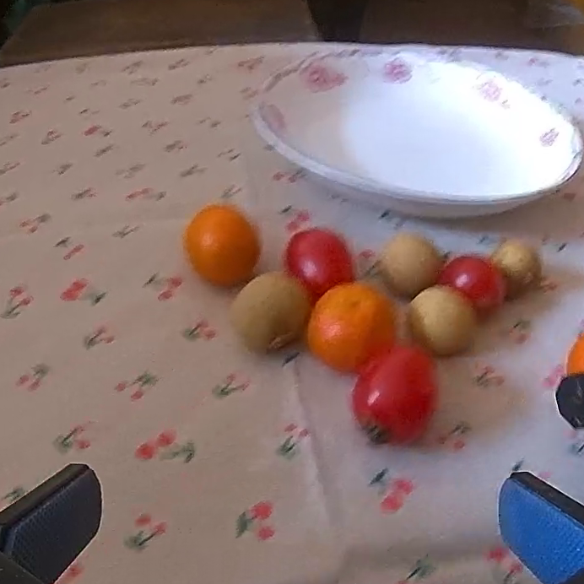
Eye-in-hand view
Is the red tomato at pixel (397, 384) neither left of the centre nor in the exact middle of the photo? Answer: yes
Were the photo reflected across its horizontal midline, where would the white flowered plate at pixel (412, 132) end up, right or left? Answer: right
